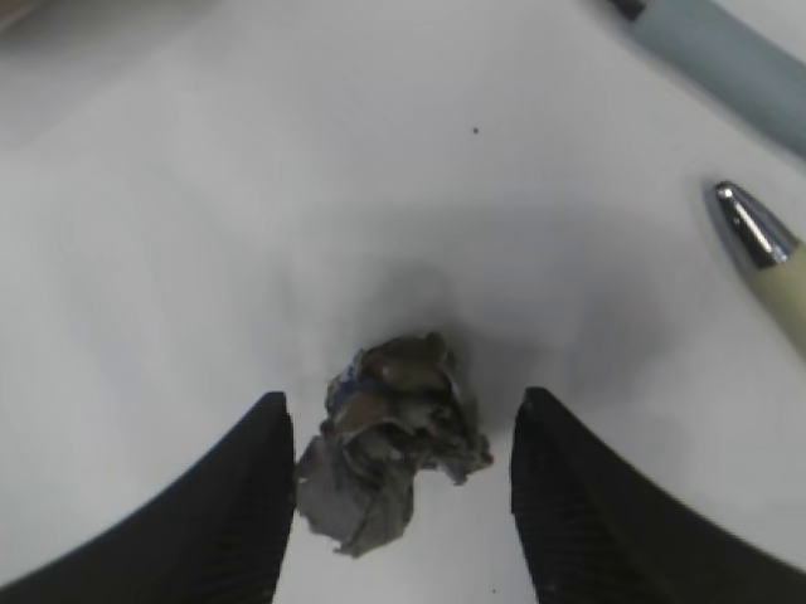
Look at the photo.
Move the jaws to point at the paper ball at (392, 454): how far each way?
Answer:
Left 0.2 cm, then down 0.2 cm.
